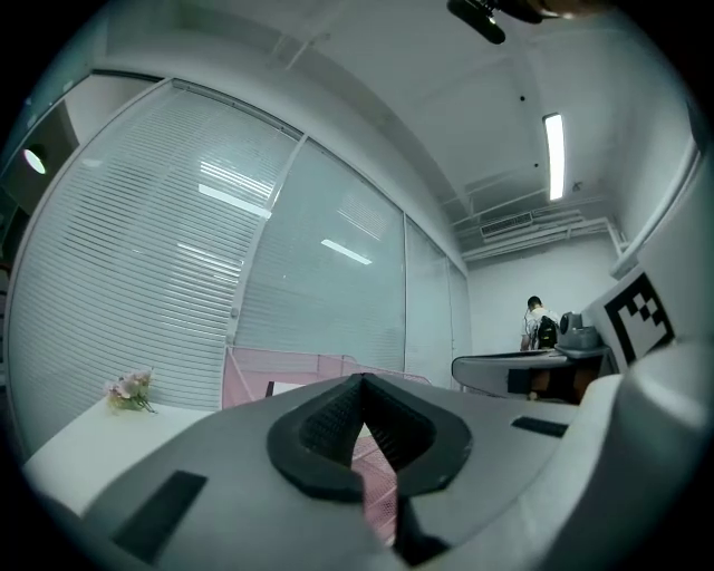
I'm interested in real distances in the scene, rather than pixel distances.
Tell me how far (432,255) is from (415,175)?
137.3cm

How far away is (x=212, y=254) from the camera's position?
526mm

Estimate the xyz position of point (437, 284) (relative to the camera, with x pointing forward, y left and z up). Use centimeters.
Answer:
(189.2, -93.9, 1.1)

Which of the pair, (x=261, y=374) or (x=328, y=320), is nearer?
(x=261, y=374)

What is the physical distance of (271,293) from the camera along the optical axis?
0.674 metres

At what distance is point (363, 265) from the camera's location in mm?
1093

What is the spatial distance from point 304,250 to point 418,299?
1116 mm

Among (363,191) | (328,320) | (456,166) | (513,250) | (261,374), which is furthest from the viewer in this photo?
(513,250)

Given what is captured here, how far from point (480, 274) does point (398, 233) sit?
8.146 feet

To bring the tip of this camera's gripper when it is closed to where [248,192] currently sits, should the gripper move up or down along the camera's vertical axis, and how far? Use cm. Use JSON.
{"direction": "up", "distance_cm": 50.3}

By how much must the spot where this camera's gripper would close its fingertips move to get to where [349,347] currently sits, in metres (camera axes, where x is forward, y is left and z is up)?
(0.784, 0.059, -0.287)

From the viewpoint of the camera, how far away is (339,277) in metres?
0.946

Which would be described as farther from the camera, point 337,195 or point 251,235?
point 337,195

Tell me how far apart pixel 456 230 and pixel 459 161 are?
154.2 cm

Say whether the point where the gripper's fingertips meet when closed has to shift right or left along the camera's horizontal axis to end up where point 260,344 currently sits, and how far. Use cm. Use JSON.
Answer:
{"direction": "left", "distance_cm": 40.2}

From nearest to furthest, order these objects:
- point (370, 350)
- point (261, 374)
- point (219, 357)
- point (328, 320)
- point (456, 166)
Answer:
point (261, 374), point (219, 357), point (328, 320), point (370, 350), point (456, 166)

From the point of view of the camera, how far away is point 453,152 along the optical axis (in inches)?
70.60

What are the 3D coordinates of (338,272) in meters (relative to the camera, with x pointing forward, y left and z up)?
(0.949, 0.116, 0.075)

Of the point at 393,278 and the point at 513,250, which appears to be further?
the point at 513,250

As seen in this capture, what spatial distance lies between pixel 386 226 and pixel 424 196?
1412mm

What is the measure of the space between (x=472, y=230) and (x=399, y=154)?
7.063ft

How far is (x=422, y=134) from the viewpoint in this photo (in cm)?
166.8

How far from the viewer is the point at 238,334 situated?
54.5 centimetres

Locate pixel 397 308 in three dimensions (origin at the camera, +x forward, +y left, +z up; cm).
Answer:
(125.1, -29.4, -17.2)

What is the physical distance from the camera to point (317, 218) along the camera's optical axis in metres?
0.920

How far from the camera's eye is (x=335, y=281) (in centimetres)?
92.0

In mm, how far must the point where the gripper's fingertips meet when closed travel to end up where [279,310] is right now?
674
